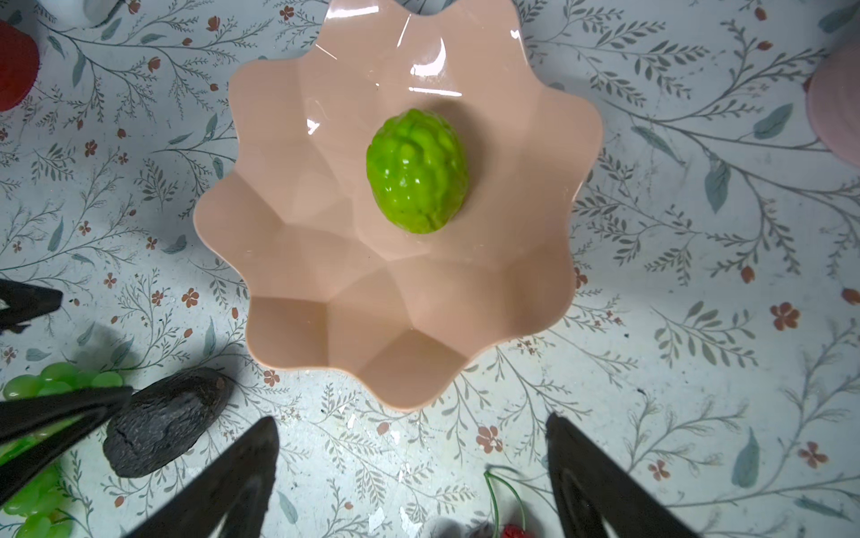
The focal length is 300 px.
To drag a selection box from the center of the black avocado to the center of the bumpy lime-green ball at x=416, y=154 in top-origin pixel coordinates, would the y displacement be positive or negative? Negative.
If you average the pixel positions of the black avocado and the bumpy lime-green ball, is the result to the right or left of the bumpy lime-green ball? Left.
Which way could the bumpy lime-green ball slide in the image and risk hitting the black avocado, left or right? Left.
